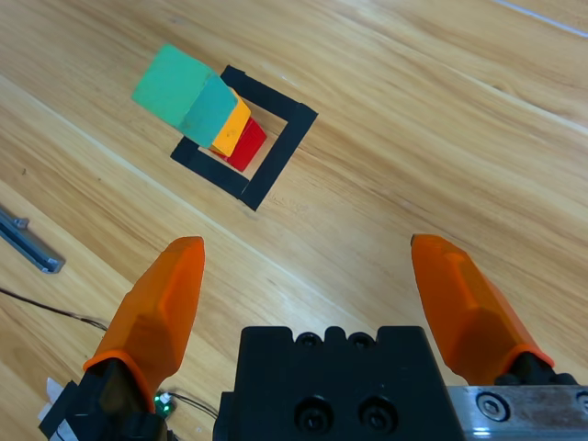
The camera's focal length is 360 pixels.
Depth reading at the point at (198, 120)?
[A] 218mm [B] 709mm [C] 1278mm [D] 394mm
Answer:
[A] 218mm
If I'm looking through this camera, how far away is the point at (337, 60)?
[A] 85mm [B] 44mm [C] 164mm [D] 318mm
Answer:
[D] 318mm
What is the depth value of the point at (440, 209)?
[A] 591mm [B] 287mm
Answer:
[B] 287mm
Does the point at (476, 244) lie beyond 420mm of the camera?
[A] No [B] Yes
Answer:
[A] No
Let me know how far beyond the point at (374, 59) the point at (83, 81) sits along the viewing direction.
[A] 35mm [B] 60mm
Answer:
[B] 60mm
